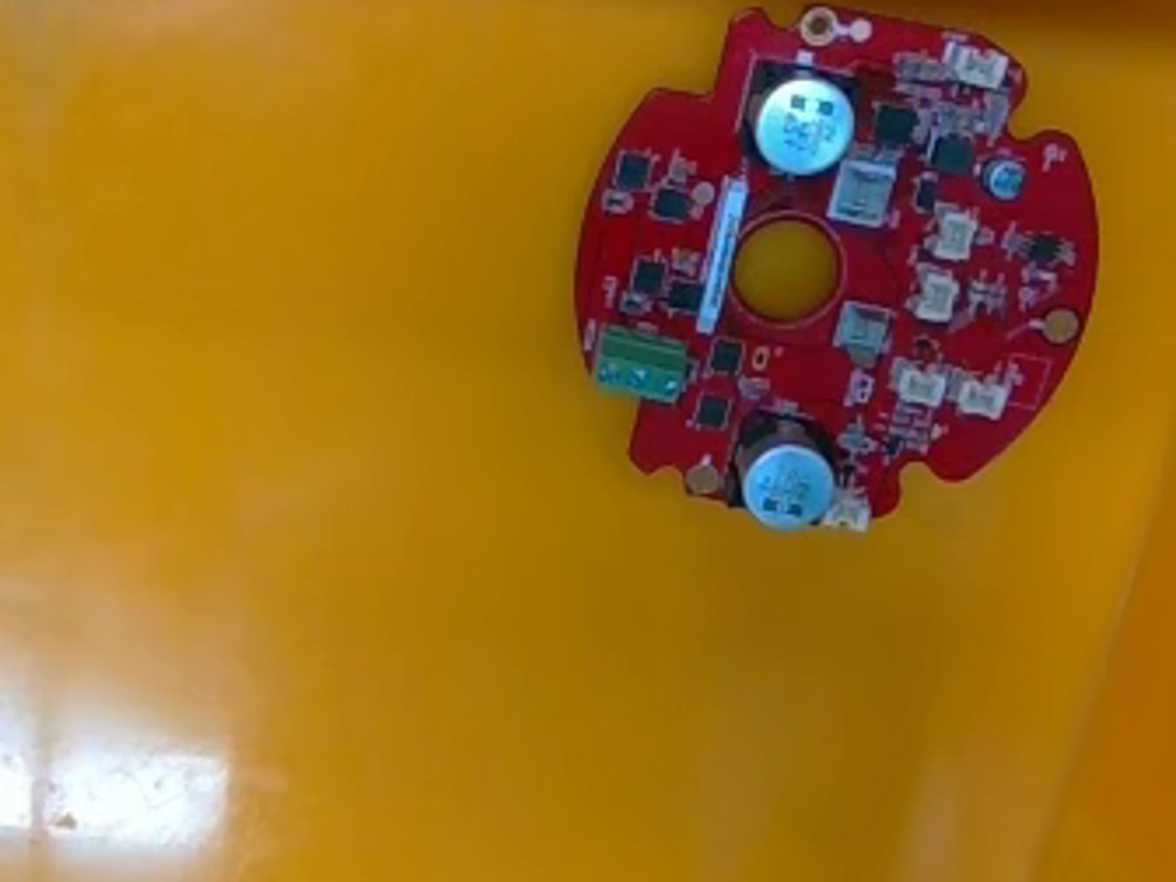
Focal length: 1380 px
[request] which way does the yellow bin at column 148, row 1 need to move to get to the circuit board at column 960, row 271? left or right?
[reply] right
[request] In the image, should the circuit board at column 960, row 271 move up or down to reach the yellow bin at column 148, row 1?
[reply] up
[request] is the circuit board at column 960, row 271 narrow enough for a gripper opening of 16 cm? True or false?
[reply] True
